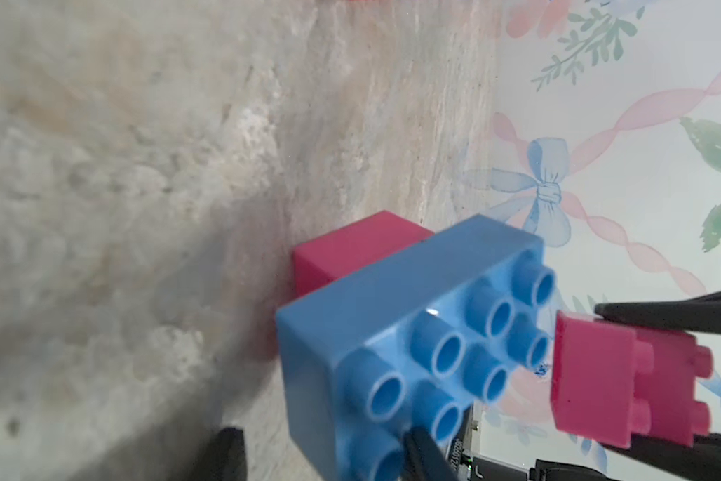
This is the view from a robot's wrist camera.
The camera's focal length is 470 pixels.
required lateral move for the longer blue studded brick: Right.
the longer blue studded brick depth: 86 millimetres.
